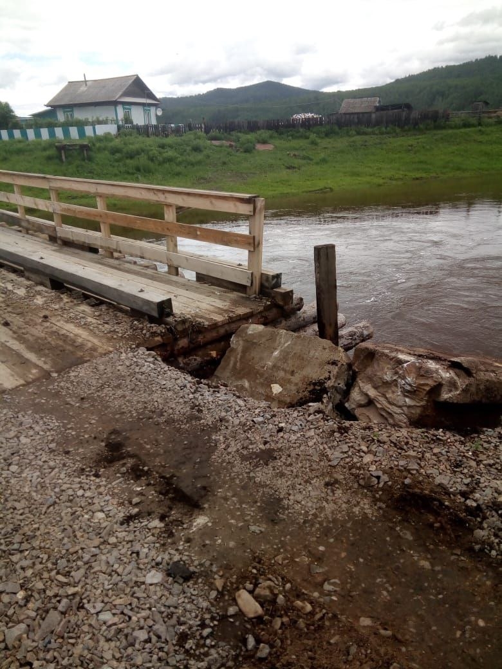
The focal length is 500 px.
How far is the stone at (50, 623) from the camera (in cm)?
265.0
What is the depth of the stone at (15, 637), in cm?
259.8
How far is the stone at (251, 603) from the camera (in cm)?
278.1
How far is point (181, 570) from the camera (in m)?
2.963
